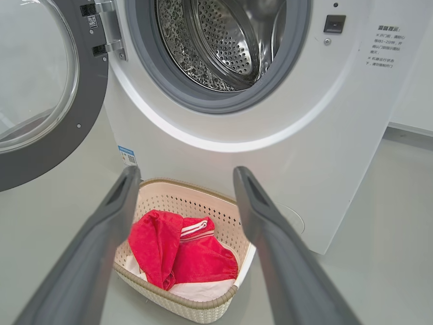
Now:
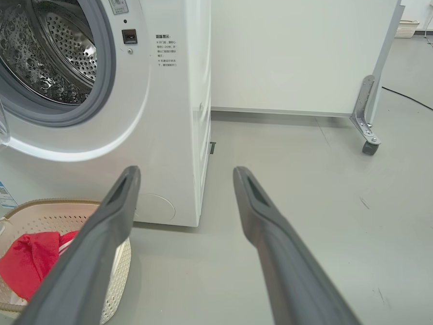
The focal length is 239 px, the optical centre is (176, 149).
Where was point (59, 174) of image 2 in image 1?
[189, 158]
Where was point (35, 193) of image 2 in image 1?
[159, 169]
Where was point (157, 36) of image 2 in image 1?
[380, 27]
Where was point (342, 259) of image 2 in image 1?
out of view
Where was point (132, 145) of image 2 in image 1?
[285, 148]
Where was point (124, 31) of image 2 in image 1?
[329, 17]
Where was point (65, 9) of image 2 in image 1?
out of view
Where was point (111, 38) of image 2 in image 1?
[307, 22]
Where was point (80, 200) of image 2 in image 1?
[205, 190]
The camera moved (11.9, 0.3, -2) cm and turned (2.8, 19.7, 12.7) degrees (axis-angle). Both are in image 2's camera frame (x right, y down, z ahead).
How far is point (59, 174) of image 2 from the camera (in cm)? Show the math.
In image 1: (189, 158)
Lens distortion: small
With the camera's turn undone = (189, 158) rotated by (-2.8, -19.7, -12.7) degrees = (109, 177)
Shift in x = 109 - 59 = 50 px
Pixels from centre = 109 - 176 = -67 px
Depth = (focal length · move right - pixels from centre · move ahead) / shift = (239 · 11.9 - (-67) · (-2)) / 50 = (2844.1 - 134) / 50 = 2710.1 / 50 = 54.2 cm
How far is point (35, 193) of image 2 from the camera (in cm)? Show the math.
In image 1: (159, 169)
Lens distortion: small
With the camera's turn undone = (159, 169) rotated by (-2.8, -19.7, -12.7) degrees = (78, 196)
Shift in x = 78 - 35 = 43 px
Pixels from centre = 78 - 176 = -98 px
Depth = (focal length · move right - pixels from centre · move ahead) / shift = (239 · 11.9 - (-98) · (-2)) / 43 = (2844.1 - 196) / 43 = 2648.1 / 43 = 61.6 cm
